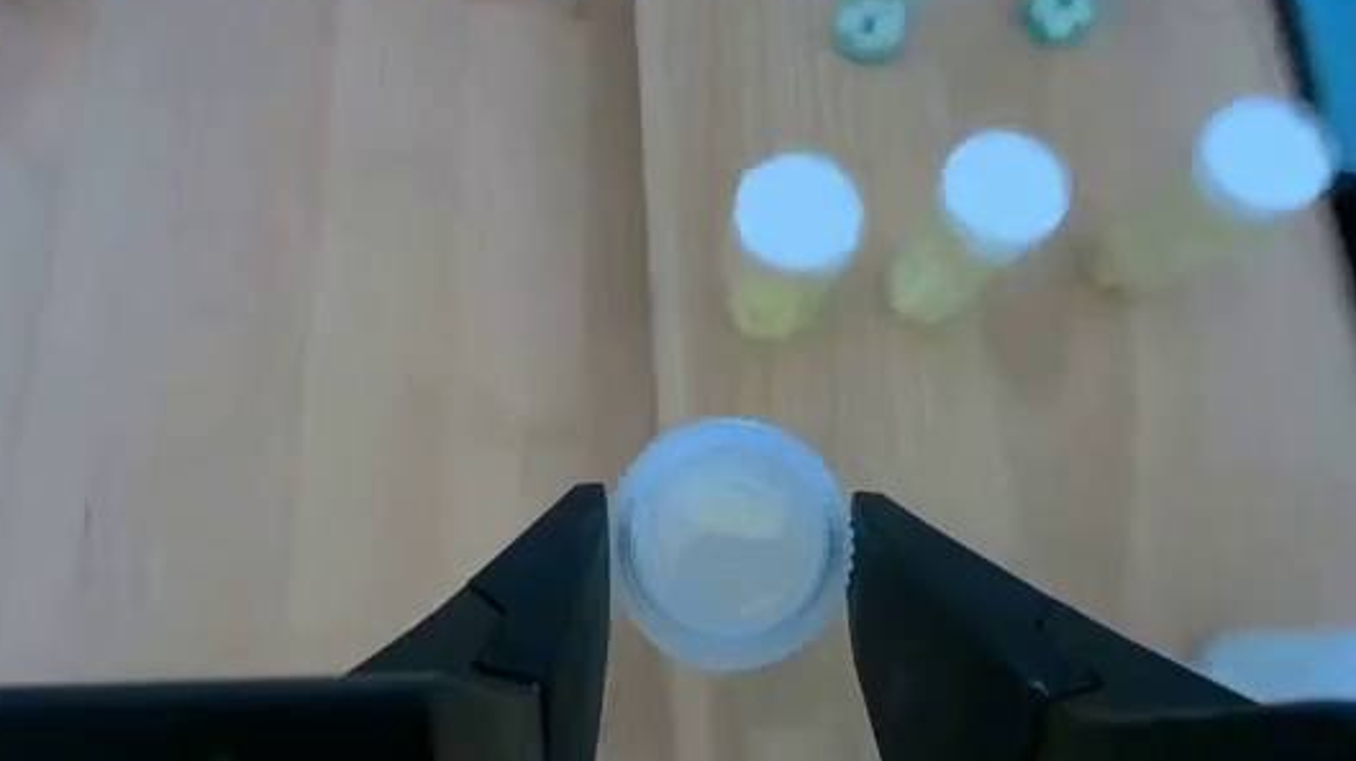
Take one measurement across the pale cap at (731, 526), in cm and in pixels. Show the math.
Real size ~ 3.1 cm
Endpoints: (731, 418), (731, 670)
Size in the image = 670 - 418 = 252 px
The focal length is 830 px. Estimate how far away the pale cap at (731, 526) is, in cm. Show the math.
Depth = focal length * real size / size in the image = 830 * 3.1 / 252 = 10.2 cm
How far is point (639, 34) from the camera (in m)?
0.26
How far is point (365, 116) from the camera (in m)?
0.30
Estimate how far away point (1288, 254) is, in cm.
23.5
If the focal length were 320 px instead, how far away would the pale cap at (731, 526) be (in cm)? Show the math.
Depth = focal length * real size / size in the image = 320 * 3.1 / 252 = 3.9 cm
